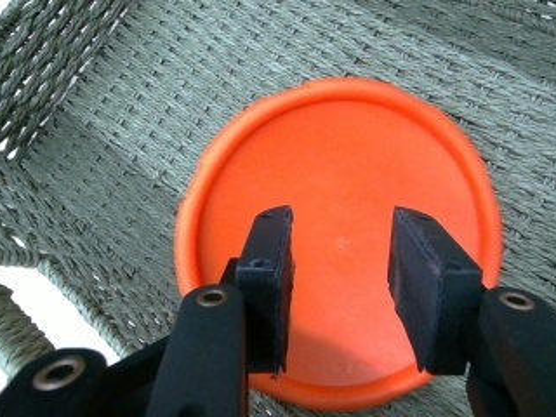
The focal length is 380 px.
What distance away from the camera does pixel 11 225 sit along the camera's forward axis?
20.7 cm

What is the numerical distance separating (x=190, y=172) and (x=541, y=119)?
0.680ft

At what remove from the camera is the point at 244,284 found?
2.90 inches

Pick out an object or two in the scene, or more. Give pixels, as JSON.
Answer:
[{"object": "orange plate", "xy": [344, 216]}]

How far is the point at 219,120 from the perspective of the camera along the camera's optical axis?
0.26 metres

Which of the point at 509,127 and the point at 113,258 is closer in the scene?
the point at 509,127

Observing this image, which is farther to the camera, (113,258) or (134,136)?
(134,136)

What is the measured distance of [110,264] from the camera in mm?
233

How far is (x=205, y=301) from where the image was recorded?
0.07 m

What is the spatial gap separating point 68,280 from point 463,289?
0.18m

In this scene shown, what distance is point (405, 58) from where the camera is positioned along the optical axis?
0.723 feet

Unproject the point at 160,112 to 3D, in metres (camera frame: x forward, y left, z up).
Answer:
(0.274, 0.083, 0.069)

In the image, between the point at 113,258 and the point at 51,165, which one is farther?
the point at 51,165

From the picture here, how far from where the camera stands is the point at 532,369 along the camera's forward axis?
0.05 meters

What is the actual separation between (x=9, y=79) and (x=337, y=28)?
0.732 ft

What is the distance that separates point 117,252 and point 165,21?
0.17 meters

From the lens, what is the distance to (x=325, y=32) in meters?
0.24

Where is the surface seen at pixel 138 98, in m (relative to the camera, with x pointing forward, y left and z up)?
(0.283, 0.102, 0.081)
